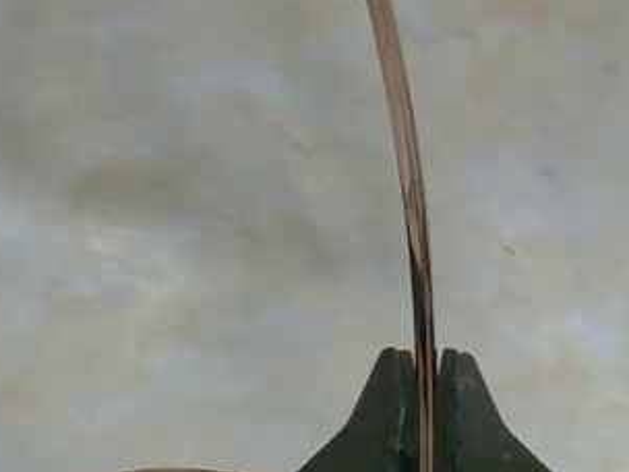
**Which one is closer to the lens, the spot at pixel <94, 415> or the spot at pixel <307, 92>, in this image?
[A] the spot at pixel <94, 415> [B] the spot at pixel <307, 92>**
B

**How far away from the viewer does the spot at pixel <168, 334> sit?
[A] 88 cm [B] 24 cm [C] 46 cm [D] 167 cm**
B

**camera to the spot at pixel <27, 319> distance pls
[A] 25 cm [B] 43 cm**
A

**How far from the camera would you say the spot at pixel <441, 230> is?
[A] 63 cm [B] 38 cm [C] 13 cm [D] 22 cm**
D

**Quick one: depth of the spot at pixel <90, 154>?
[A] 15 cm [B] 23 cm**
B

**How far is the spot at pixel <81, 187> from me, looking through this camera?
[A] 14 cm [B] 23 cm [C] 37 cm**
B

